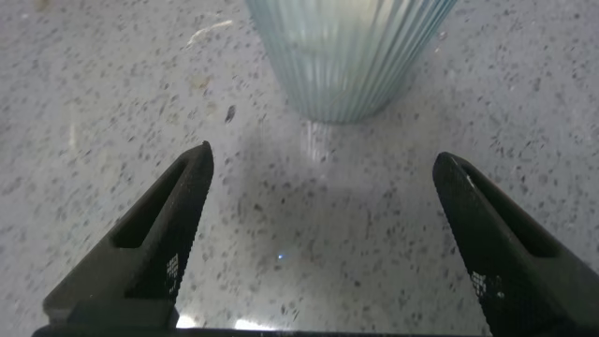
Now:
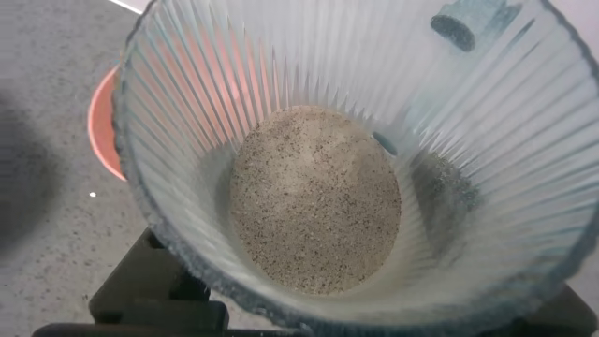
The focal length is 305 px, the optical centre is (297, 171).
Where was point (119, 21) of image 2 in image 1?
out of view
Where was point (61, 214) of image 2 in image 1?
out of view
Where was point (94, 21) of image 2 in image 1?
out of view
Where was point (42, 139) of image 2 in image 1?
out of view
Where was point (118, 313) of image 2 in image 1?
on the gripper
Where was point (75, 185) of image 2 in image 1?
out of view
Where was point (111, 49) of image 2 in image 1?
out of view
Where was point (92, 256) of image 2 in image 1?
out of view
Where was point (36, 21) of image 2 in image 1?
out of view
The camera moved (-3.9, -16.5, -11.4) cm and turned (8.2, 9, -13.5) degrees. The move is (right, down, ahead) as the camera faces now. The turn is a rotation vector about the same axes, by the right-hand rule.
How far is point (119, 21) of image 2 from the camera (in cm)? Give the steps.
Match in image 1: out of view, so can't triangulate
Estimated depth ≈ 37.7 cm
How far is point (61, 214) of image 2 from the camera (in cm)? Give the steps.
Match in image 1: out of view, so can't triangulate
Estimated depth ≈ 29.2 cm
